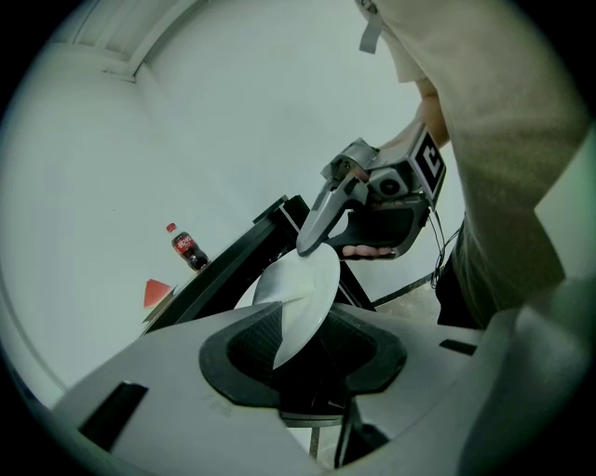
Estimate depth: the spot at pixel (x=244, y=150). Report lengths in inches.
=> 23.5 in.
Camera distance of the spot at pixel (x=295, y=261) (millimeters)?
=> 148 mm.
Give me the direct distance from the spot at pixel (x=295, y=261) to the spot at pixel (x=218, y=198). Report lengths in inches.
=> 29.2 in.
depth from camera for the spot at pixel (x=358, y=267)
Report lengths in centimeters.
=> 80.2 cm.
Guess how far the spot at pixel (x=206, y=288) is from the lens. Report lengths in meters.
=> 0.159 m.
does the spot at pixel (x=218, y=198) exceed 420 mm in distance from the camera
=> Yes.
